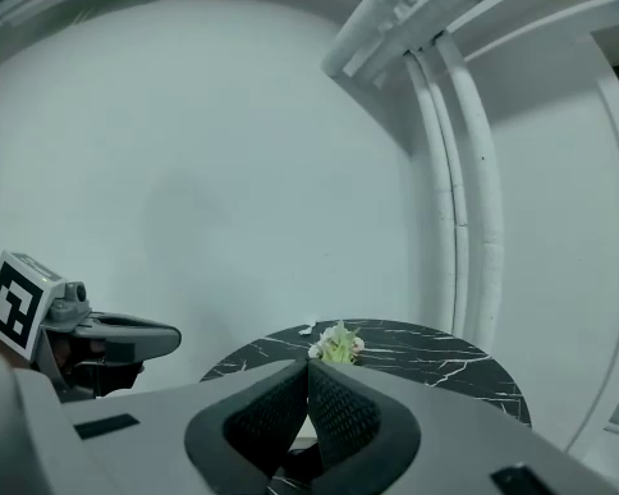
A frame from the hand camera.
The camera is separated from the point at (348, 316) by 85.8 cm.
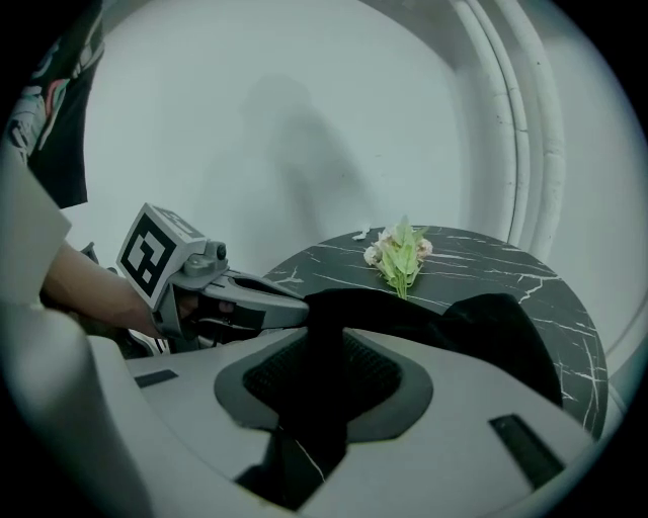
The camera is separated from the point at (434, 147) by 52.3 cm.
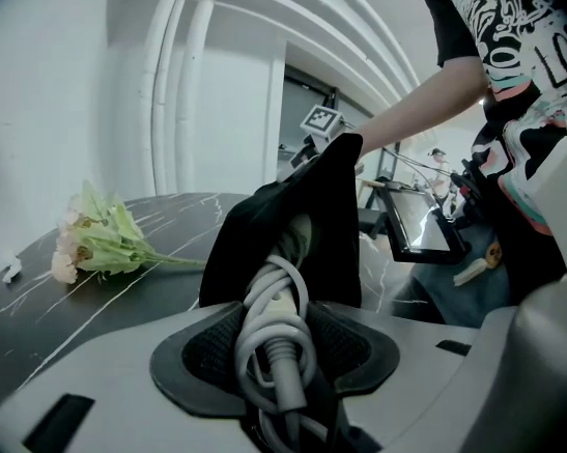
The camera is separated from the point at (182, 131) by 55.5 cm.
